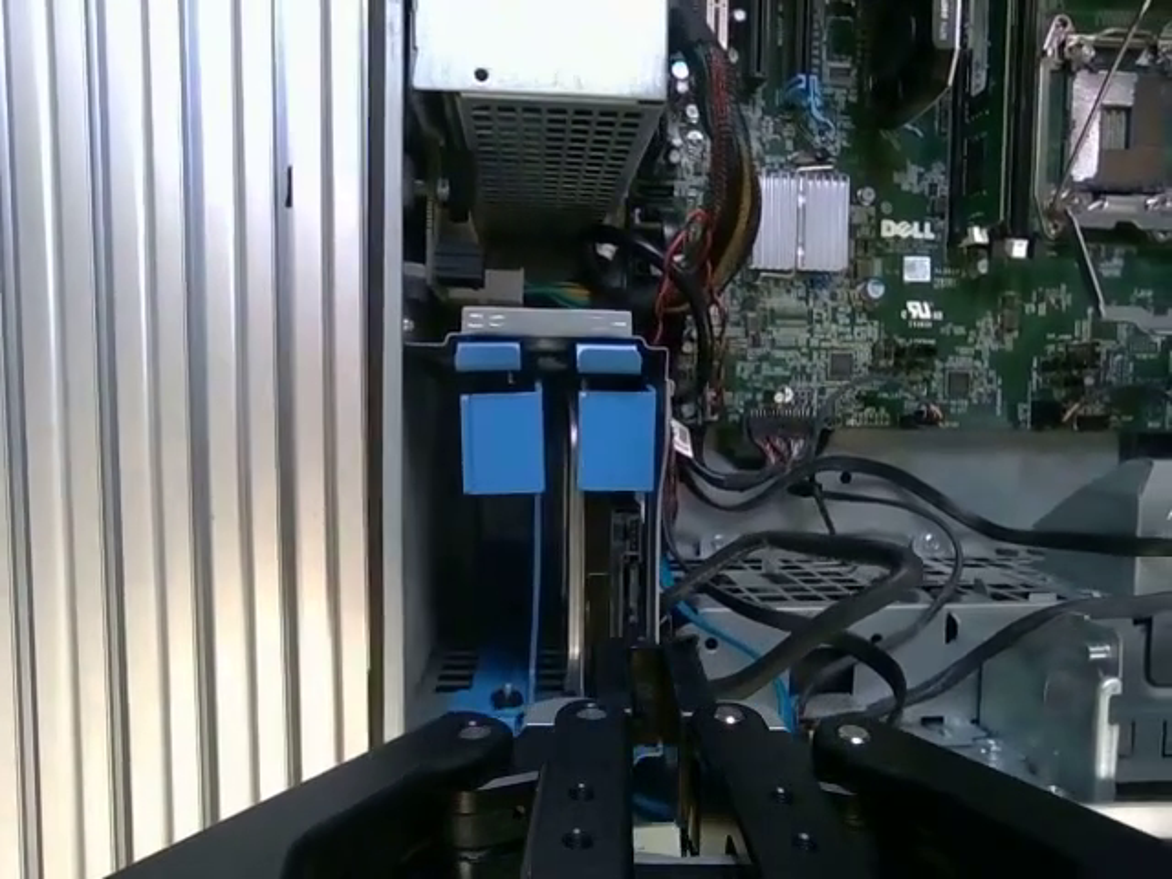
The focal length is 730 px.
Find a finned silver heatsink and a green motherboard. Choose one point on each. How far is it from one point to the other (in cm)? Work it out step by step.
Finned silver heatsink: pixel (804, 220), depth ~ 32.0 cm
Green motherboard: pixel (951, 330), depth ~ 33.6 cm
Difference in the image plane ~ 8.7 cm
Depth difference = 33.6 - 32.0 = 1.6 cm
Straight-line distance = sqrt(difference in the image plane**2 + depth difference**2) = sqrt(8.7**2 + 1.6**2) = 8.8 cm
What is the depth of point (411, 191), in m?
0.184
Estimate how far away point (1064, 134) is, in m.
0.334
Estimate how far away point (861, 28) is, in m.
0.324
